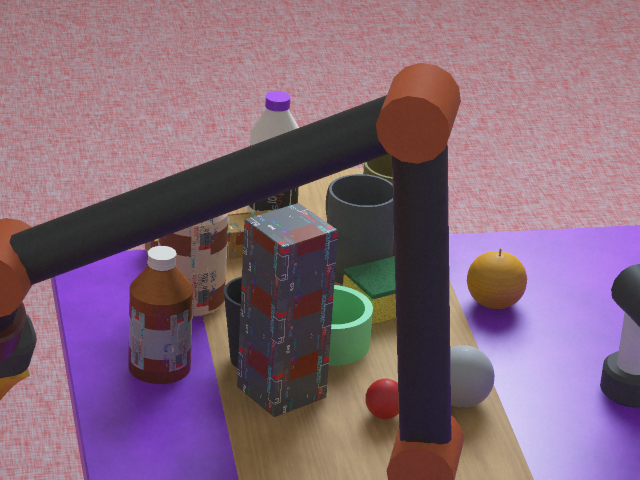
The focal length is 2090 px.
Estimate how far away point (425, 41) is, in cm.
475.9
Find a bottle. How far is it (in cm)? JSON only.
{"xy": [160, 320], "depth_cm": 220.8}
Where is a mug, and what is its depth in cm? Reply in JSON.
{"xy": [360, 220], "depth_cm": 240.2}
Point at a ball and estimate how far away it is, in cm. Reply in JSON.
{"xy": [470, 376], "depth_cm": 220.1}
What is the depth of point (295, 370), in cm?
219.3
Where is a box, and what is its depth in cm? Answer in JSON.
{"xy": [286, 308], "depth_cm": 214.4}
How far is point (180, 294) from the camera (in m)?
2.21
